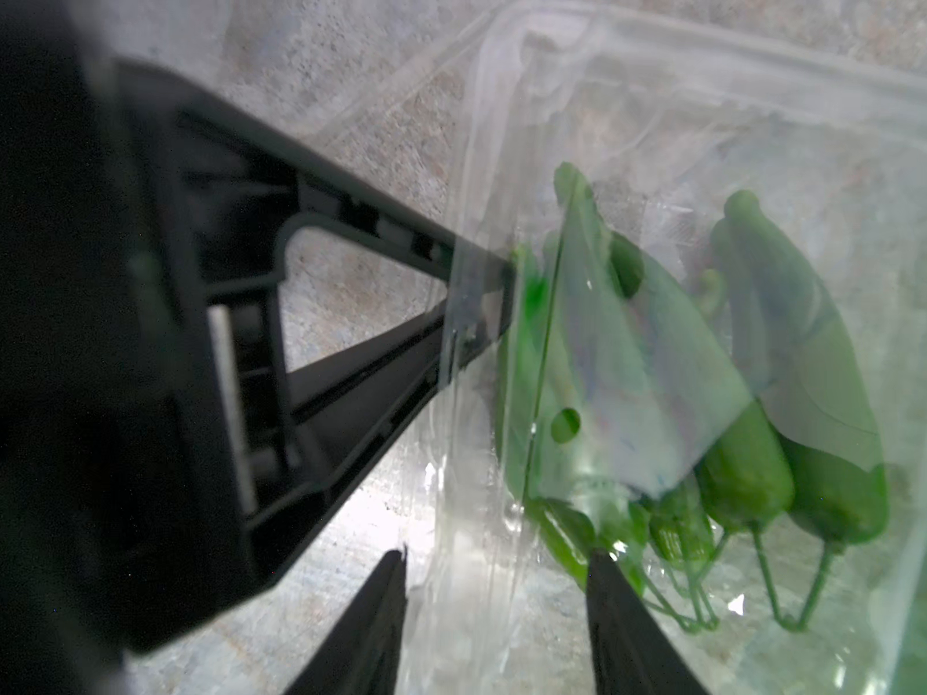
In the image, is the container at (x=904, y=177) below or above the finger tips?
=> above
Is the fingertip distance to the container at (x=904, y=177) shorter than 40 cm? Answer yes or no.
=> yes
